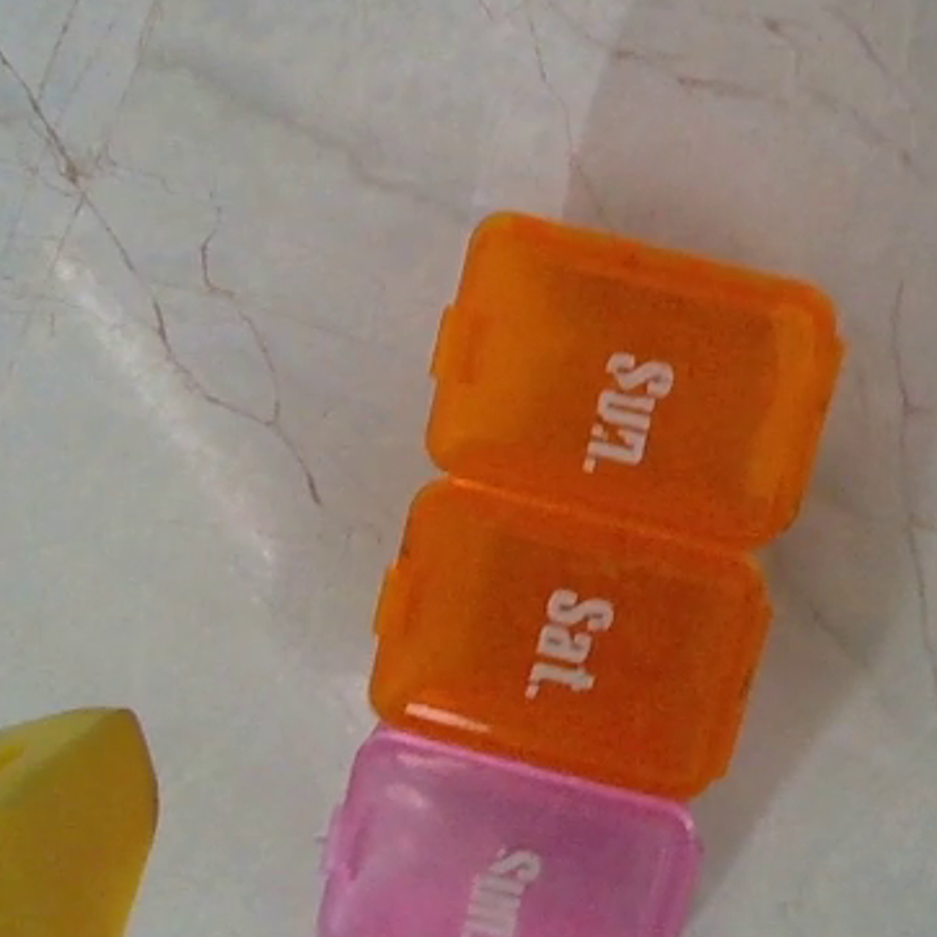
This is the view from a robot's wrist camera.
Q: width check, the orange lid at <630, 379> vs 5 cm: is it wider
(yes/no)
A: No
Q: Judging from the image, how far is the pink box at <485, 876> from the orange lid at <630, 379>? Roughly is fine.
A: ~6 cm
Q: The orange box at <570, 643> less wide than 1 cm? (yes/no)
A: No
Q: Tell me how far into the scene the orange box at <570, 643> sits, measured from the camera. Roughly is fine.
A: ~11 cm
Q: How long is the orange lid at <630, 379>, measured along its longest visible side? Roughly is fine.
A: ~4 cm
